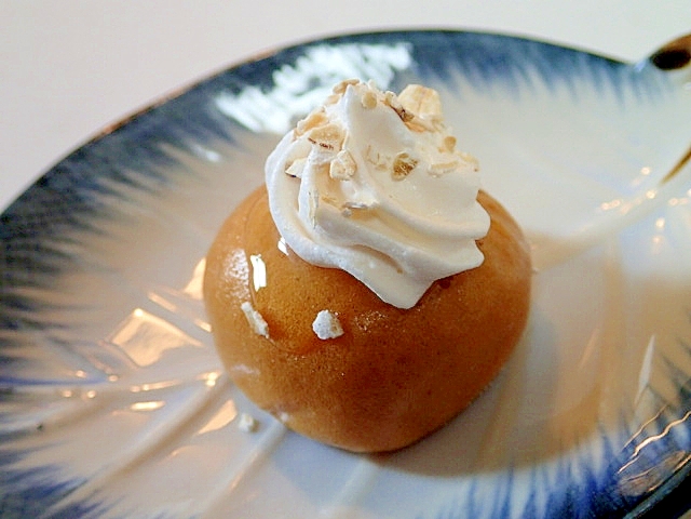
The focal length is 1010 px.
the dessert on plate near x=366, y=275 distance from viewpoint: 183 mm.
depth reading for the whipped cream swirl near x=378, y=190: 182 mm.
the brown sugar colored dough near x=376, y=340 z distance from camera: 187 mm.
